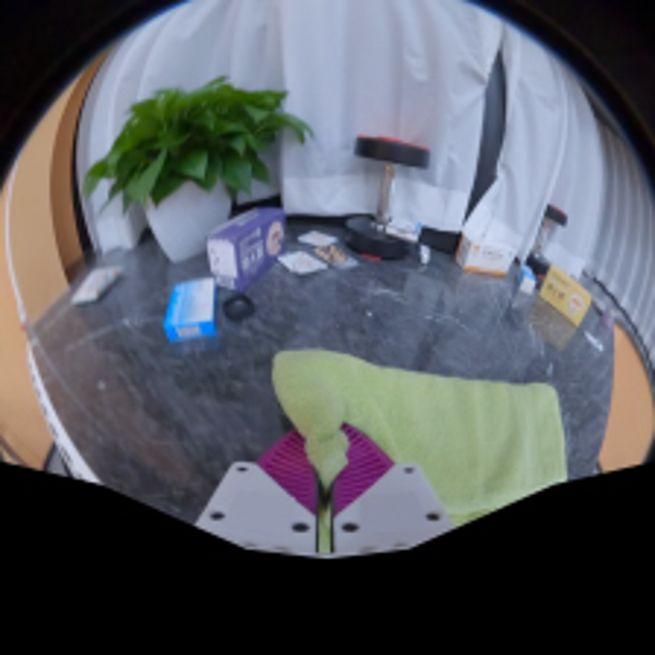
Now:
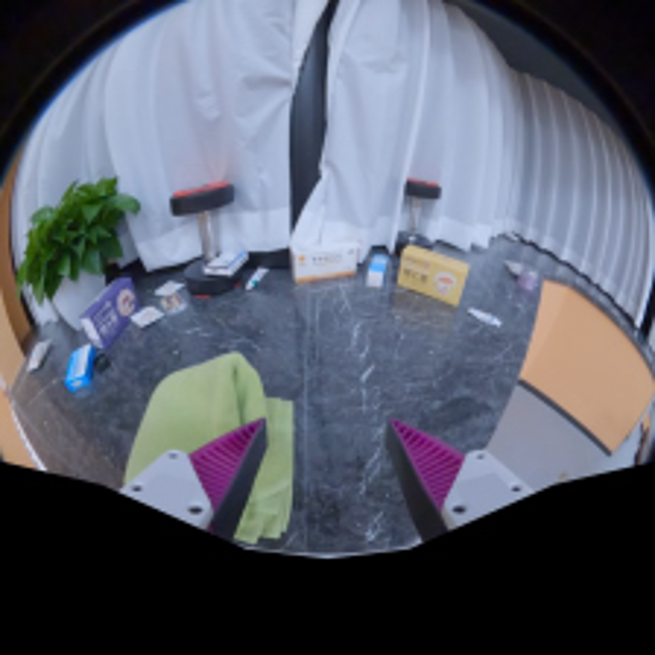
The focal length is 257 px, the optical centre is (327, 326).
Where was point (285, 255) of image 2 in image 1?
[454, 239]
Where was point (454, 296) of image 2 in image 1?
[578, 318]
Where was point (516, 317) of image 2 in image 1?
[605, 346]
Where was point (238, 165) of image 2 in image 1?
[434, 135]
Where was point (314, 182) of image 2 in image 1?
[492, 179]
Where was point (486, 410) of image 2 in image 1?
[603, 413]
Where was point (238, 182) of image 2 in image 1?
[428, 152]
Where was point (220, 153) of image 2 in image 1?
[417, 117]
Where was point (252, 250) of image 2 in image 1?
[424, 224]
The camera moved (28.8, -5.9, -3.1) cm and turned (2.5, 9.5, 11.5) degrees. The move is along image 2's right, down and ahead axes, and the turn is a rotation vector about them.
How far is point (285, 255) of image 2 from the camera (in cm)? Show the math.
In image 1: (454, 239)
Lens distortion: too large to triangulate
Depth by eye ≈ 66.3 cm
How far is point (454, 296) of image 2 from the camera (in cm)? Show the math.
In image 1: (578, 318)
Lens distortion: too large to triangulate
Depth by eye ≈ 57.3 cm
